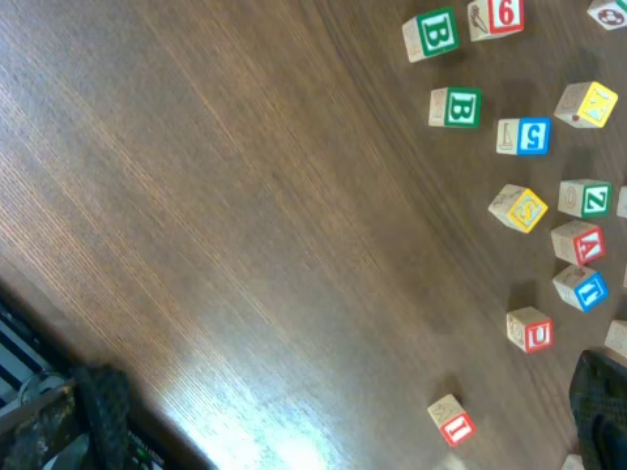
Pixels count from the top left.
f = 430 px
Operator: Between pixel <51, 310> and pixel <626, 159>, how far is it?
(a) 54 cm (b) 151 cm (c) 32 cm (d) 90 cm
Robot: a
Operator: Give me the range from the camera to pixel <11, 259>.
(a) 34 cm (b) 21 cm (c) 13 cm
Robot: a
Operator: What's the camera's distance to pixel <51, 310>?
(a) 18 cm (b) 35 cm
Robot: b
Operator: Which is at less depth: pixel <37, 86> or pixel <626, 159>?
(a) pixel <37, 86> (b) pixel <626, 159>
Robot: a
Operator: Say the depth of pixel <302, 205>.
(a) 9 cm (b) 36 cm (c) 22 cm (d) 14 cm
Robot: b
